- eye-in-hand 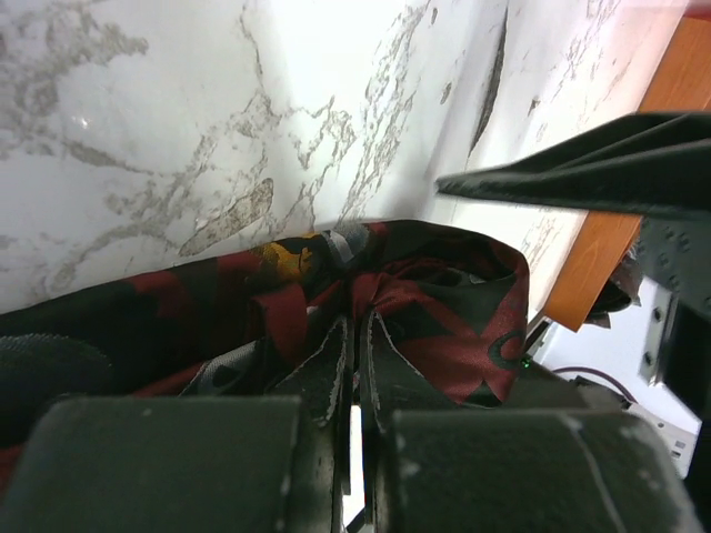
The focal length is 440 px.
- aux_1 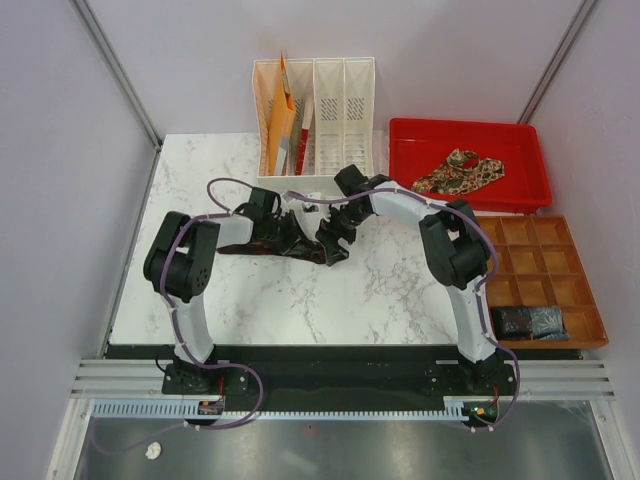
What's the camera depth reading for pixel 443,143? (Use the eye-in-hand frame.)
approximately 16 cm
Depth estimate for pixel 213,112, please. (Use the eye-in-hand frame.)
approximately 8 cm
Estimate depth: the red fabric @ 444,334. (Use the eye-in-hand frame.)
approximately 14 cm
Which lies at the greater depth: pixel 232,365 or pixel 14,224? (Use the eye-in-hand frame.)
pixel 232,365
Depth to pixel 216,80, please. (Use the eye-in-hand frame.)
approximately 8 cm
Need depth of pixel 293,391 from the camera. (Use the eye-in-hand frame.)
approximately 8 cm
